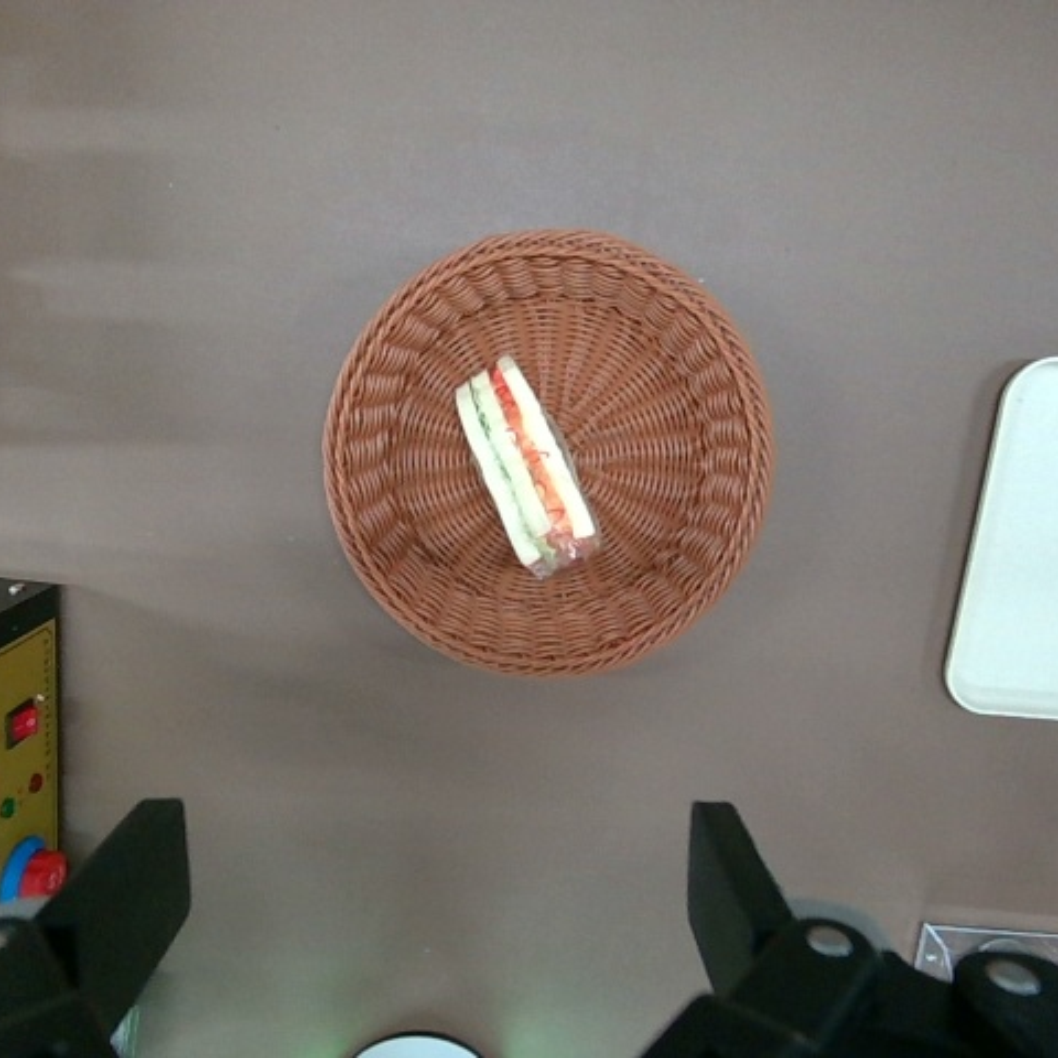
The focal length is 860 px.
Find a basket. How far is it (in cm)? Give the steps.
Pixel: (638, 362)
Endpoints: (325, 454), (772, 454)
Span in pixels = 772 - 325 = 447 px
Real span ~ 29.1 cm
Distance from the camera = focal length * real span / span in pixels = 860 * 29.1 / 447 = 56.0 cm
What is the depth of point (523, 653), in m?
0.593
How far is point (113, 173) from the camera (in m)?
0.576
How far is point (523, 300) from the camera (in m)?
0.579
